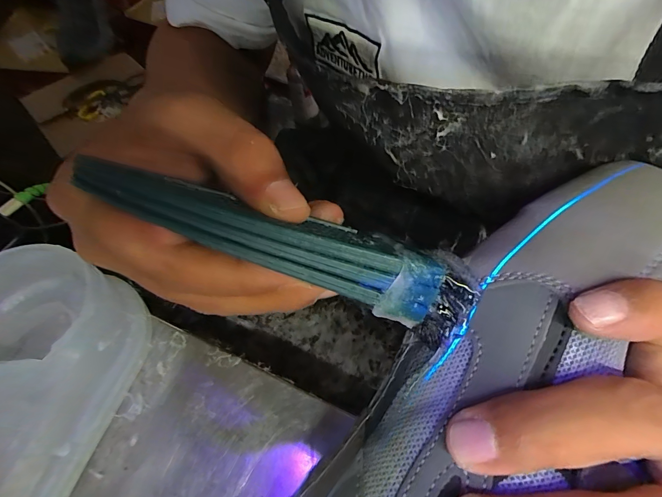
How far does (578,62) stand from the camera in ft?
0.509

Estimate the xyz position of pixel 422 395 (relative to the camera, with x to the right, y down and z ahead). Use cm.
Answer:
(3.4, 5.4, 12.8)

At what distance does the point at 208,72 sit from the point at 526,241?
0.830 feet

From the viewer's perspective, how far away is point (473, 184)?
0.622ft

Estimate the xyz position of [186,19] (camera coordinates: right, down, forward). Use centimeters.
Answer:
(-11.9, -18.8, 28.5)

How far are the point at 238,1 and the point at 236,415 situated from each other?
0.994 ft

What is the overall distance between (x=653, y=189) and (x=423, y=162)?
96mm

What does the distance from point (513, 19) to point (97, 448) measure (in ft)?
1.061

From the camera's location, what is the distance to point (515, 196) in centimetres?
19.1

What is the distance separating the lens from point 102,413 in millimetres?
211

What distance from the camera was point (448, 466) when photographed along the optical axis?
0.112 m

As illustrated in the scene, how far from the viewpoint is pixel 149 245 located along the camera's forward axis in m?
0.108

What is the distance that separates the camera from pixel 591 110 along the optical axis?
0.134m

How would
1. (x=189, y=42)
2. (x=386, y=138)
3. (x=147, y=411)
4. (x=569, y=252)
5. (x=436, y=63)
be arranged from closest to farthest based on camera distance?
(x=569, y=252) → (x=386, y=138) → (x=436, y=63) → (x=147, y=411) → (x=189, y=42)

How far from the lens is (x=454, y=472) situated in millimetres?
111

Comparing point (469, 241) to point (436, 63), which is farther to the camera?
point (469, 241)

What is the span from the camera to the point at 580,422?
9.4 cm

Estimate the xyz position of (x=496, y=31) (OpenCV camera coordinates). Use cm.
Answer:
(8.0, -10.4, 16.7)

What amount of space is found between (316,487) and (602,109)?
0.184m

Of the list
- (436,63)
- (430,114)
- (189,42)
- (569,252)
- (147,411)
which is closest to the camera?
(569,252)

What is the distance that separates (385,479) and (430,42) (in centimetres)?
21.2

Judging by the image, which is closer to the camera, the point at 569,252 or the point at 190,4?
the point at 569,252
